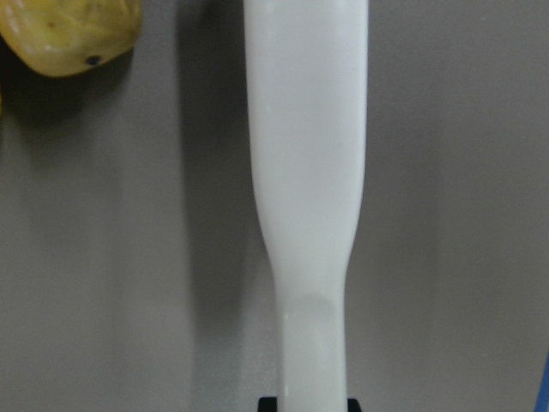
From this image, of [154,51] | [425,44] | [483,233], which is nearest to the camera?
[154,51]

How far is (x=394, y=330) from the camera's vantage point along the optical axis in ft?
0.73

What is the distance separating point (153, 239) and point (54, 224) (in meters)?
0.04

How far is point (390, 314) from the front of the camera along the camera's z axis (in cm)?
22.2

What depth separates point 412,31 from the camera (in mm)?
197

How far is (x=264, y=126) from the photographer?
0.372ft

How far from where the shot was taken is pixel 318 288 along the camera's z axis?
0.12 meters

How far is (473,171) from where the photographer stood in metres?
0.22

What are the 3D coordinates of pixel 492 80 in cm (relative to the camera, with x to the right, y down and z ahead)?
(11.6, -6.7, 21.2)

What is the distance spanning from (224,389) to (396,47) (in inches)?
7.68

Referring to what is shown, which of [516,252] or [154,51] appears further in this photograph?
[516,252]

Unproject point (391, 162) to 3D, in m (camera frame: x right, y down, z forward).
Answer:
(0.061, -0.022, 0.207)

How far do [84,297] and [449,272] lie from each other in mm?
193

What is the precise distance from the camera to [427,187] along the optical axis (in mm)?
214

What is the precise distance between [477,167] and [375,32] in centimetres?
9.3

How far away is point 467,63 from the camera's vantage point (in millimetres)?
207

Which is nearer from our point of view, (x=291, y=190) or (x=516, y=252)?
(x=291, y=190)

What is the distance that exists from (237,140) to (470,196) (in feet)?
0.44

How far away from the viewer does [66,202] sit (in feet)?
0.57

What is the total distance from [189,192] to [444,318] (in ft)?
0.53

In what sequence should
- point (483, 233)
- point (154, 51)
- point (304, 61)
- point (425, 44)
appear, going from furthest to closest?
point (483, 233), point (425, 44), point (154, 51), point (304, 61)

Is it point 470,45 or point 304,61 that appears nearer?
point 304,61

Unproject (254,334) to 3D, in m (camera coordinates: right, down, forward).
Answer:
(-0.011, 0.067, 0.206)
